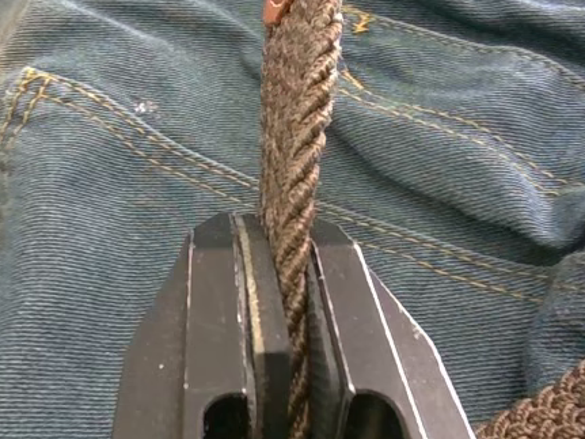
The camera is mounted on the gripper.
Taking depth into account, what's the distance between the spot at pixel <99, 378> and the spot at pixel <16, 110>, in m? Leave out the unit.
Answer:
0.084
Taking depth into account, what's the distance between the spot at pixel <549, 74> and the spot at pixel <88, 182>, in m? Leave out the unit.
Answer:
0.135
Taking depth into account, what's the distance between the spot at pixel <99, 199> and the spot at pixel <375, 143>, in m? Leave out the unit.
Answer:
0.078
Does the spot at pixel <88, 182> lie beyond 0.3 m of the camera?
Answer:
No.
